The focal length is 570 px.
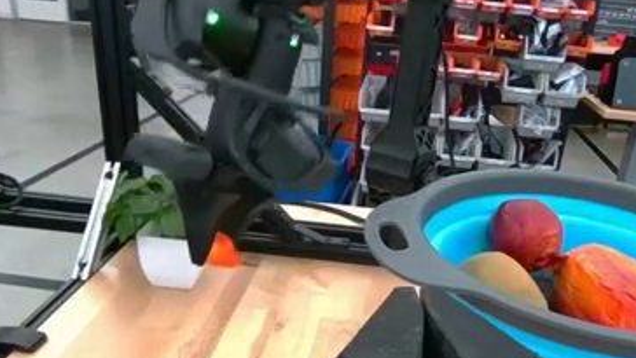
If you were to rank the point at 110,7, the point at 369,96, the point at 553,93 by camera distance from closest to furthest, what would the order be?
the point at 110,7, the point at 553,93, the point at 369,96

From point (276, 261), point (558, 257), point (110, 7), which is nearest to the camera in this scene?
point (558, 257)

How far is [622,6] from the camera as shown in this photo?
337.7cm

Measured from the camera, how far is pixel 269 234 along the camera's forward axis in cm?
75.5

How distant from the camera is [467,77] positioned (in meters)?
2.169

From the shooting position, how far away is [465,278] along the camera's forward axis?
0.803ft

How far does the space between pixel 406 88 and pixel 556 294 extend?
378mm

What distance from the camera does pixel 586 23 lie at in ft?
6.821

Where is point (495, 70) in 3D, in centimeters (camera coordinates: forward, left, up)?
(218.0, -69.0, 41.9)

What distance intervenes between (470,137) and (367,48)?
625mm

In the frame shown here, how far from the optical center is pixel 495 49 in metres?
2.151

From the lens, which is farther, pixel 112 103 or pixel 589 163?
pixel 589 163

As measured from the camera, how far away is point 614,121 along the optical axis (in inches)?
81.27

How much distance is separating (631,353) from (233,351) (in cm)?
41.4

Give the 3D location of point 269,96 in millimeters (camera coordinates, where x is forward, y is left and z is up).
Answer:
(429, 35, 60)

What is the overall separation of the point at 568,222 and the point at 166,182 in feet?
1.401

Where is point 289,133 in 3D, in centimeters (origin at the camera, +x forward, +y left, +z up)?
(44.1, 2.1, 3.4)

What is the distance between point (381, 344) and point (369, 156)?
24.51 inches

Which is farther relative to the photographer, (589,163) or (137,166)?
(589,163)

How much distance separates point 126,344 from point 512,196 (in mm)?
398

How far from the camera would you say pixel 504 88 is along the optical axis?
6.990ft

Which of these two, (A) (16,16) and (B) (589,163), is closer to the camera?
(B) (589,163)

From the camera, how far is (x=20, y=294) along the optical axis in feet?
6.868
